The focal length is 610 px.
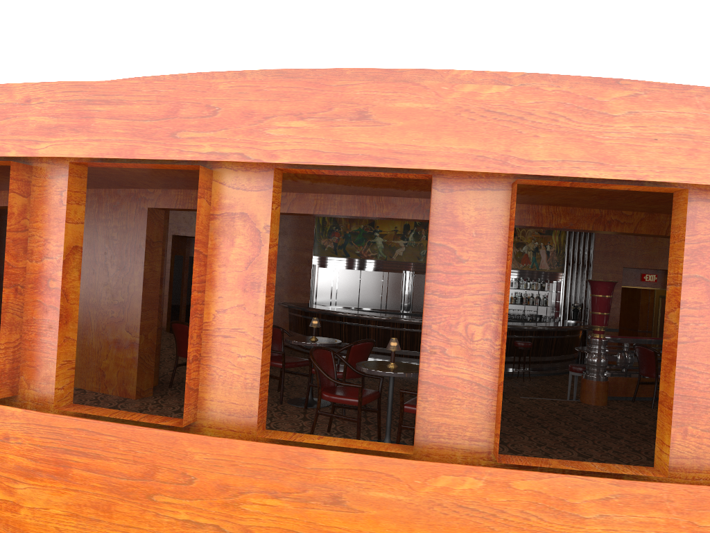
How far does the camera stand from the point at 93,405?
20.3 ft

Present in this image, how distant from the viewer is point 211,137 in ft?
10.8

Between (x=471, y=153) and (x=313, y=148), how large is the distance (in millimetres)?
807

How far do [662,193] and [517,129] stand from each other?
6.82 ft

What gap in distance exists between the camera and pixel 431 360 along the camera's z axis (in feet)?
10.8

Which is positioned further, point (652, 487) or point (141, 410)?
point (141, 410)

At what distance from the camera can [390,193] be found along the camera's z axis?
5544 mm

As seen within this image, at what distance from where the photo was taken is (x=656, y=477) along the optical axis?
322 centimetres

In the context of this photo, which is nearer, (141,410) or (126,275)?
(141,410)

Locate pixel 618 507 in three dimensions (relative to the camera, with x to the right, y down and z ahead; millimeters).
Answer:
(1292, 1138, 3011)

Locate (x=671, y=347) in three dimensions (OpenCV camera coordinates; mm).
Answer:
(1603, 366, 3114)

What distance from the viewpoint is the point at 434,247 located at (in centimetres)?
330

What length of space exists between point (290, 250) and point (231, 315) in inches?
451

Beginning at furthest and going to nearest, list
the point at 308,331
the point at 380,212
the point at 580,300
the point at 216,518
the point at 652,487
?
the point at 580,300
the point at 308,331
the point at 380,212
the point at 216,518
the point at 652,487

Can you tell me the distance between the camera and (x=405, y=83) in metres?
3.11

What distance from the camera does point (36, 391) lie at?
3.81 metres

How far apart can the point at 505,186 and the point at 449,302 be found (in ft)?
2.25

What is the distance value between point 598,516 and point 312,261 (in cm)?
1237

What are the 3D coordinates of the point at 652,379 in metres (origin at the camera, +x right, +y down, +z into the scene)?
(4.16, 1.45, 8.58)

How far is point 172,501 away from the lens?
332 centimetres

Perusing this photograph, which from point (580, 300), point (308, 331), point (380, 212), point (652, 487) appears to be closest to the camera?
point (652, 487)

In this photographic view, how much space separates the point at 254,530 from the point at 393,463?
831 mm
